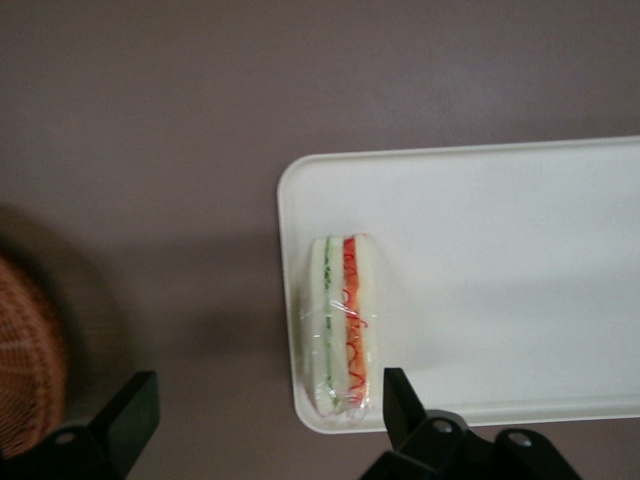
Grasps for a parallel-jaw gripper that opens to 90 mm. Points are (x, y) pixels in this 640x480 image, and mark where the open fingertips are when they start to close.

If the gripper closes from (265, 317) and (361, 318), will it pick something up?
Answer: No

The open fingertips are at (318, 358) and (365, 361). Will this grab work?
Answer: No

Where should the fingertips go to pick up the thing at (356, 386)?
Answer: [[296, 356], [387, 364]]

